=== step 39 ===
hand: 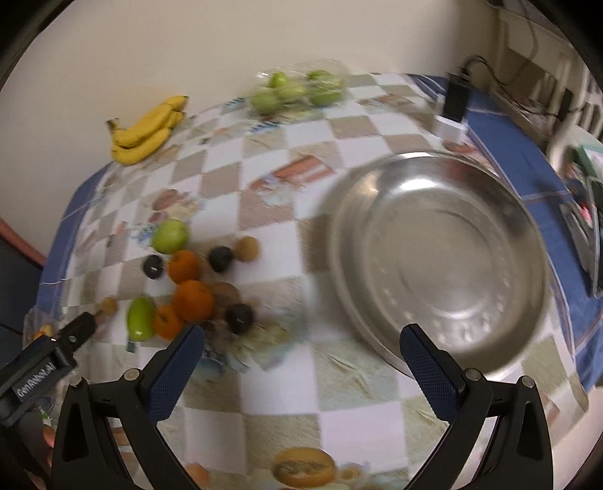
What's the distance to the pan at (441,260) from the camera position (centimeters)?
Maybe 18.7 centimeters.
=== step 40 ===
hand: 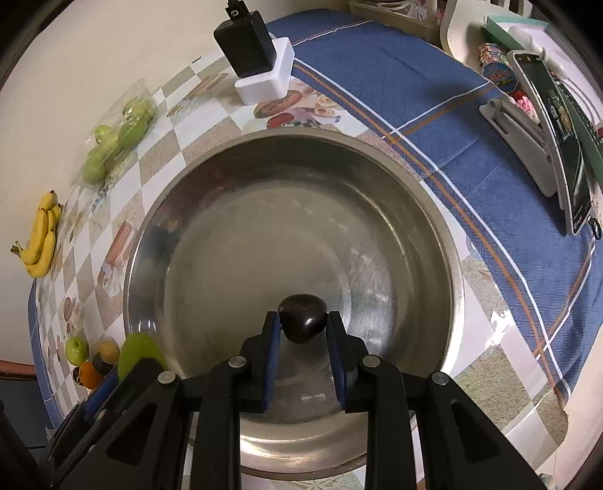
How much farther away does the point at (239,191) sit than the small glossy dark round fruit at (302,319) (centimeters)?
My estimate is 5.5 centimeters.
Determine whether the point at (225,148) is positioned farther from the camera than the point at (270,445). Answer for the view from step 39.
Yes.
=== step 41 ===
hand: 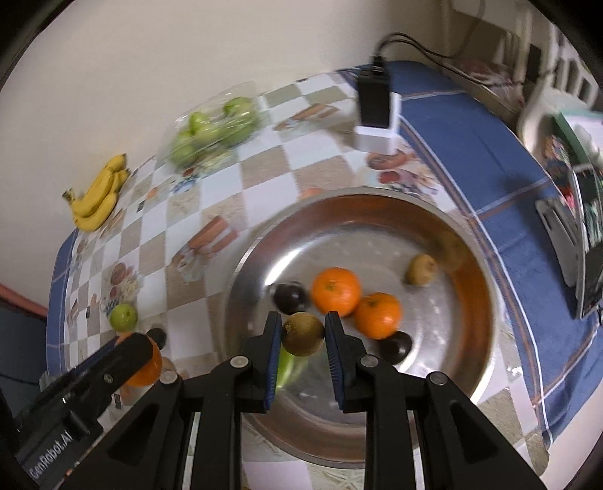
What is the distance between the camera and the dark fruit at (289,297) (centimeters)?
18.7 centimeters.
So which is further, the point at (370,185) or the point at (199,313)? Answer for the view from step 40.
the point at (199,313)
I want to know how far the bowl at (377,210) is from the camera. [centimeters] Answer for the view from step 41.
About 19.7 centimeters.
